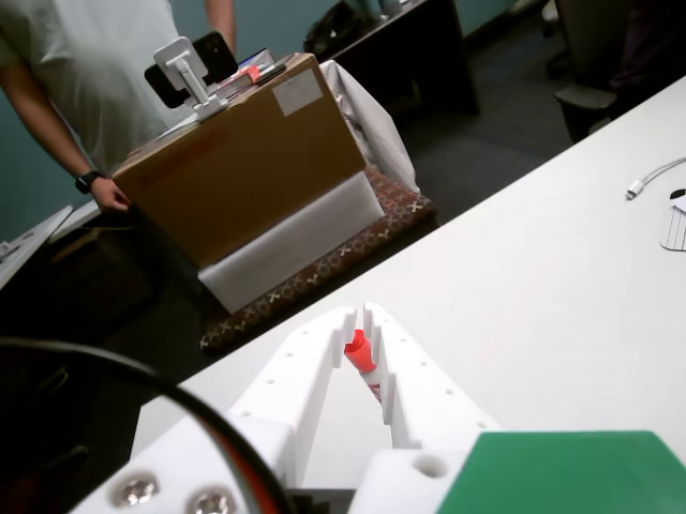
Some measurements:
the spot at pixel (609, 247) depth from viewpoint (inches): 12.1
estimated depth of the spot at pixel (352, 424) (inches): 12.1
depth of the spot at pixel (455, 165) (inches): 79.8
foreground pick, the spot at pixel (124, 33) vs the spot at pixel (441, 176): spot at pixel (124, 33)
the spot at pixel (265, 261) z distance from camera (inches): 28.9
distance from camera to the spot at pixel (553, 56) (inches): 94.5
